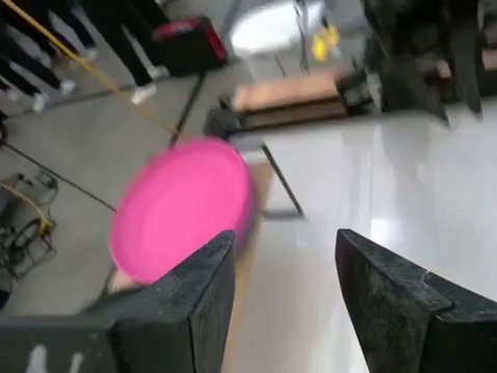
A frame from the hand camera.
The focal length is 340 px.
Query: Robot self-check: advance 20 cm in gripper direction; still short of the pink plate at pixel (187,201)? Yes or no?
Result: Yes.
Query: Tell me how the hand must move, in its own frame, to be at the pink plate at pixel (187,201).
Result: In the end effector's own frame, reaching the pink plate at pixel (187,201) takes a move of 4 in left, 4 in down and 12 in forward.
